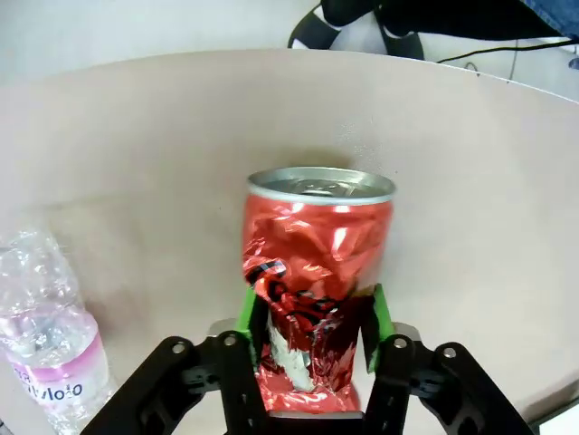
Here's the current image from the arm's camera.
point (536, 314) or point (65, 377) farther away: point (536, 314)
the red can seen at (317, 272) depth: 10.4 cm
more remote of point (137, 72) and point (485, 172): point (485, 172)
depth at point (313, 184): 12.4 cm
